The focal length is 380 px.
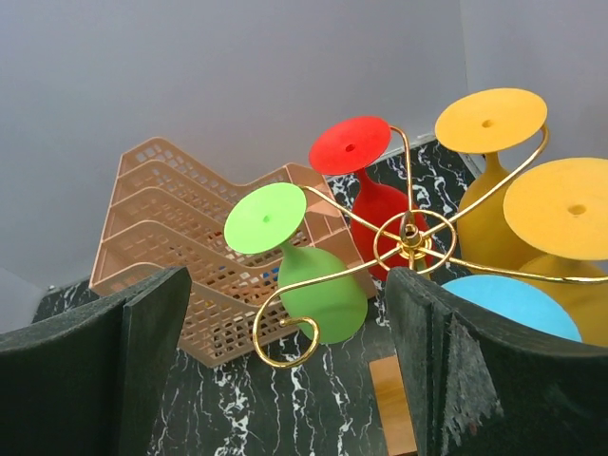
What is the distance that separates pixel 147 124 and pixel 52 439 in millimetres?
756

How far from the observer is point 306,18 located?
0.632 m

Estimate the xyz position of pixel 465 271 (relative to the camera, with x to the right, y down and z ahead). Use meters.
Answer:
(0.247, 0.061, 0.571)

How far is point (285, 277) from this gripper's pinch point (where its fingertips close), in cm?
20.3

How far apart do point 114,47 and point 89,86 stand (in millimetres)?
92

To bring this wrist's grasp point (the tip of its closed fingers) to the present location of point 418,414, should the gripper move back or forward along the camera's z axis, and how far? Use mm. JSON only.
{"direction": "back", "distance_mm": 37}

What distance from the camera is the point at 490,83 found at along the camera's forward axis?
613mm

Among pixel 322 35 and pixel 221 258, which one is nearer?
pixel 221 258

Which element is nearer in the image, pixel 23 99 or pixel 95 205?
pixel 23 99

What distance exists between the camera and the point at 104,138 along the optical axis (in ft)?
2.434

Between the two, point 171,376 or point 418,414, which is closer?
point 418,414

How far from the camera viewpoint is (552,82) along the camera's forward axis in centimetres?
40.9

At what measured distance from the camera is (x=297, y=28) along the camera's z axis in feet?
2.103

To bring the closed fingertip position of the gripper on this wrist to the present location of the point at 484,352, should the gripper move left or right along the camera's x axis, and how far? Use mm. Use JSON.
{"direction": "right", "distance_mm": 44}

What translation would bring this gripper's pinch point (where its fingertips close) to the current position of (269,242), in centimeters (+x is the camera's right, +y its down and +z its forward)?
(-1.9, -0.8, 13.5)

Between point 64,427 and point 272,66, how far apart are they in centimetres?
69.9

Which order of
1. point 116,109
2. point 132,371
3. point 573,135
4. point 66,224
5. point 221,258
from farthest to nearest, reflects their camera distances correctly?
point 66,224 > point 116,109 > point 221,258 > point 573,135 > point 132,371

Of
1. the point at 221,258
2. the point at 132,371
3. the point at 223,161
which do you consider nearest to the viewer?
the point at 132,371

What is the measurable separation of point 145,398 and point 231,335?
1.642 ft

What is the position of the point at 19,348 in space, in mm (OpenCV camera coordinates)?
(-50, 20, 64)

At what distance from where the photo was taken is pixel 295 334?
62.0 centimetres

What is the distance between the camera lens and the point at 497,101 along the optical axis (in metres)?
0.284

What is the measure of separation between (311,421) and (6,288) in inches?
34.94

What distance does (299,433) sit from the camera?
518 mm

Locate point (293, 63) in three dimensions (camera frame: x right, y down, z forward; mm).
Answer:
(-21, -309, 682)

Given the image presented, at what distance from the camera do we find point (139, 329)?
0.345 ft

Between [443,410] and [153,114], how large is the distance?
29.79 inches
